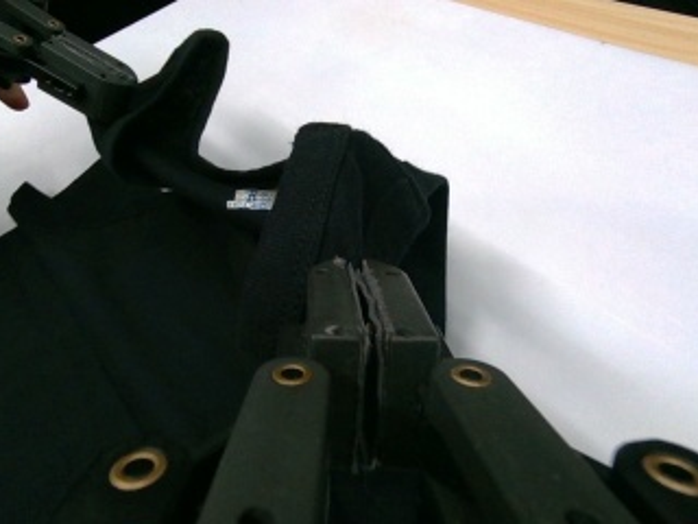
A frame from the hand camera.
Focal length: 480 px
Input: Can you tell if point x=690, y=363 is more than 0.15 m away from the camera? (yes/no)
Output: yes
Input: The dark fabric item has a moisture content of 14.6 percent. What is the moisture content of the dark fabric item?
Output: 14.6 percent
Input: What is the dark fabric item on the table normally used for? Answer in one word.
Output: Wearing
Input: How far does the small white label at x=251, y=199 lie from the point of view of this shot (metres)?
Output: 0.202 m
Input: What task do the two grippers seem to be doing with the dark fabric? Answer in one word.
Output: Folding
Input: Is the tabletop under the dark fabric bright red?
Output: No, the tabletop is white.
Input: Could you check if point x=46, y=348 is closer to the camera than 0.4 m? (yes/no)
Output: yes
